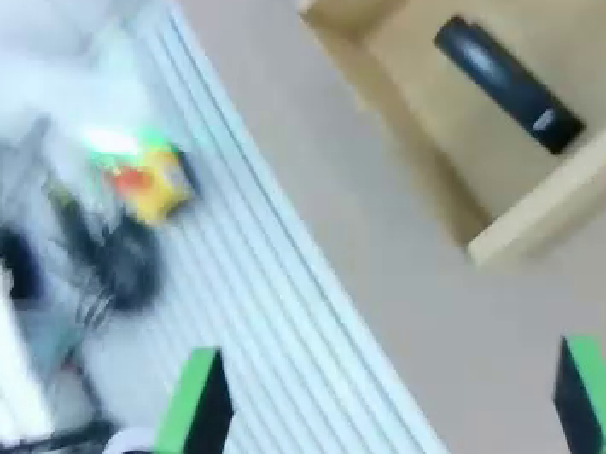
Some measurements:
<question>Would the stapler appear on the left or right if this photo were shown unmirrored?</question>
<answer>right</answer>
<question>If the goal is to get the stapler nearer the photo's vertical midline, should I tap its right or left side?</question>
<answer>right</answer>
